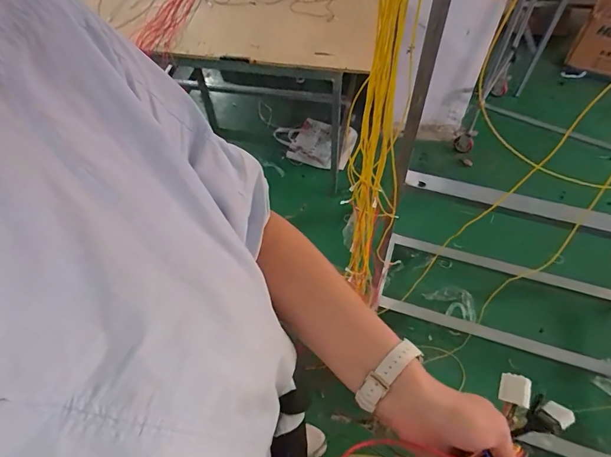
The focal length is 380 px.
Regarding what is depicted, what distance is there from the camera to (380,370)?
12.61 inches

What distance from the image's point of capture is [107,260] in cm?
19.9

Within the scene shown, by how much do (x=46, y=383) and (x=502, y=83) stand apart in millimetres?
2180

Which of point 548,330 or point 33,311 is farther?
point 548,330

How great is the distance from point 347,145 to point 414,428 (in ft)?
5.234

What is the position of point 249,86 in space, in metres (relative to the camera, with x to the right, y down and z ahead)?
(-0.271, -0.690, 1.871)

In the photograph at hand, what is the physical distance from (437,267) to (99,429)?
1.493 m

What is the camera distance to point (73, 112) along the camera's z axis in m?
0.198

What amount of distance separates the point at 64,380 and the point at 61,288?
0.043 meters

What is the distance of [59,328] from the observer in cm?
17.6

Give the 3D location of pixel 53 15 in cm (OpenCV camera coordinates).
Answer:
(-12.0, -10.1, 18.3)

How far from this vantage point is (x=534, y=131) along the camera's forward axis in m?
1.540

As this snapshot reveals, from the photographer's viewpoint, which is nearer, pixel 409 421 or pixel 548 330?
pixel 409 421

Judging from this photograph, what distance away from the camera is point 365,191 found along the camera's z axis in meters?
0.745

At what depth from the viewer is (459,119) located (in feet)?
5.862

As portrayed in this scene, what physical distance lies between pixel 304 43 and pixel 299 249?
113.1cm

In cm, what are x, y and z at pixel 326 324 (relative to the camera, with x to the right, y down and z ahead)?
(1.9, 8.9, 35.3)

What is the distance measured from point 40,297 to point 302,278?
244mm

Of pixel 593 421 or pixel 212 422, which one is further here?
pixel 593 421

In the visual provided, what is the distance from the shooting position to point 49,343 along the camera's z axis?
6.76 inches

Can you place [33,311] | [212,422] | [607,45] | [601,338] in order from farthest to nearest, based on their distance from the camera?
1. [607,45]
2. [601,338]
3. [212,422]
4. [33,311]

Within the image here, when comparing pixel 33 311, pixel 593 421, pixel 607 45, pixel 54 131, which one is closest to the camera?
pixel 33 311

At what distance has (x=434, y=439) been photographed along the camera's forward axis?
1.004ft
